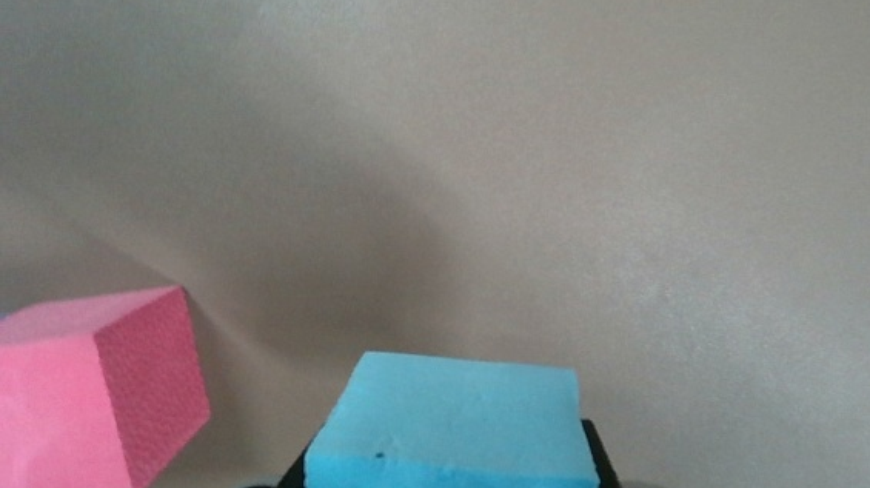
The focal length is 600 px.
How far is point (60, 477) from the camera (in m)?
0.194
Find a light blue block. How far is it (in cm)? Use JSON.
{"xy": [450, 468], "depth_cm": 11.8}
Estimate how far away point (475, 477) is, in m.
0.118
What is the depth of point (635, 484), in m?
0.274
